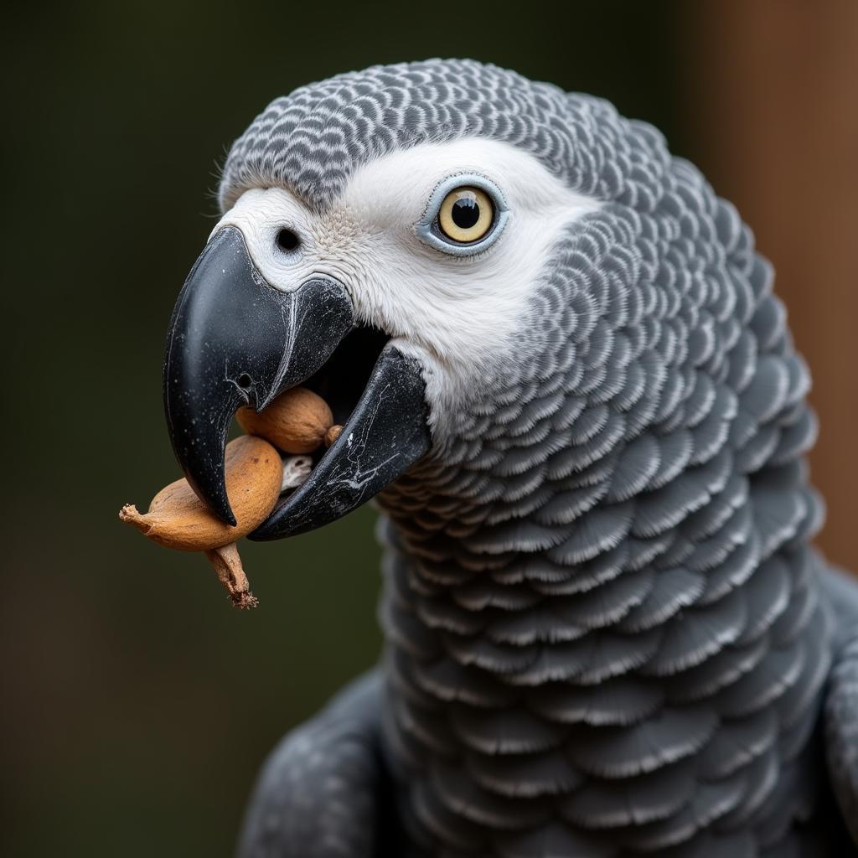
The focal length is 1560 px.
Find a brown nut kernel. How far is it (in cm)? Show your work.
Position in the image: (198, 519)
Edges: (148, 536), (281, 466)
Apparent span = √((281 - 148)² + (536 - 466)²) = 150 px
Real span ≈ 2.1 cm
Distance = focal length · real span / apparent span = 1560 · 2.1 / 150 = 21.8 cm
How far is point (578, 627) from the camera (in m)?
0.24
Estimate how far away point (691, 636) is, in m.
0.25
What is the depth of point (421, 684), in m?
0.26
